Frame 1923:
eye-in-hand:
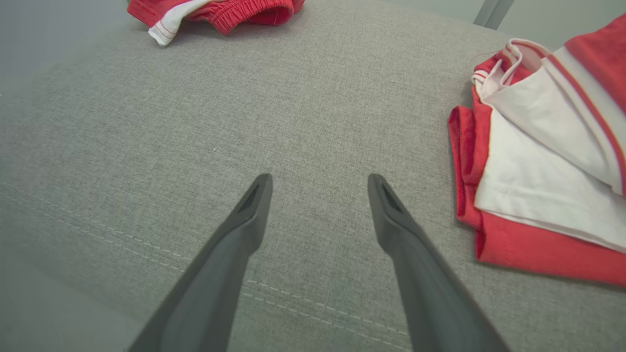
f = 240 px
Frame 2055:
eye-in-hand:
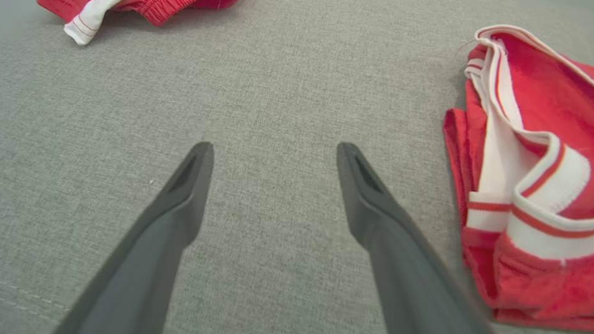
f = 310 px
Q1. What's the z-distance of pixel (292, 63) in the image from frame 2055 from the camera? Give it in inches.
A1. around 8.7 inches

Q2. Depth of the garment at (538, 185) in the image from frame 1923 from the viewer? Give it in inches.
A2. around 5.4 inches

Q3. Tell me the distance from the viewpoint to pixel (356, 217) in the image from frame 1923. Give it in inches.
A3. around 5.6 inches

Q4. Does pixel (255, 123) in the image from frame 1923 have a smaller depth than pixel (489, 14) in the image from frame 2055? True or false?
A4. true

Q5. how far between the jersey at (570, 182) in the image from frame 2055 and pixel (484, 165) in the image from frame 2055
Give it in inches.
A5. around 1.3 inches

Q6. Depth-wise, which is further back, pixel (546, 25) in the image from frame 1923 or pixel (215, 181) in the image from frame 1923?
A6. pixel (546, 25) in the image from frame 1923

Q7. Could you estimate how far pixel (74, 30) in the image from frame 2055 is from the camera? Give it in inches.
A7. around 7.9 inches

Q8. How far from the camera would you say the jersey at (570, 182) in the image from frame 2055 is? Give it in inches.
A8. around 5.0 inches

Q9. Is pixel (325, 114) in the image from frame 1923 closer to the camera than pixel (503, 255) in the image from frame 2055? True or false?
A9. false

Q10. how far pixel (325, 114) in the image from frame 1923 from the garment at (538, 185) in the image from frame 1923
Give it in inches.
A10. around 5.6 inches

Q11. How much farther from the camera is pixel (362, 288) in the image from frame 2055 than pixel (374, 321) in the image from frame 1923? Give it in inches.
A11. 1.0 inches

